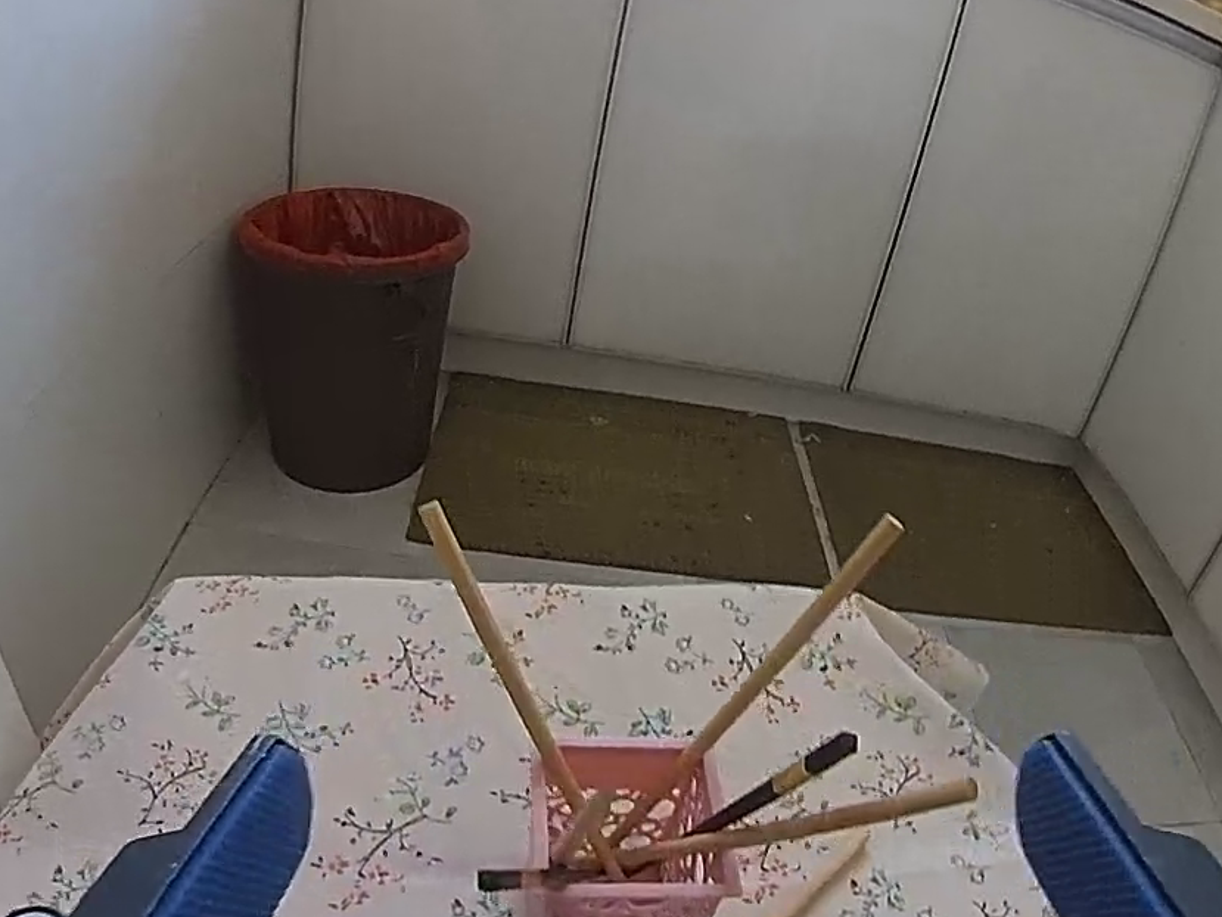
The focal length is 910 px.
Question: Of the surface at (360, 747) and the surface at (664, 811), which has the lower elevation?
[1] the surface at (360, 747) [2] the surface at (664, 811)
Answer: 1

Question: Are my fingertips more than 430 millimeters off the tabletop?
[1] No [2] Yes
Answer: 1

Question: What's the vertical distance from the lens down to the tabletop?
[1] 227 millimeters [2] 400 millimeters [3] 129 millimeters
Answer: 2

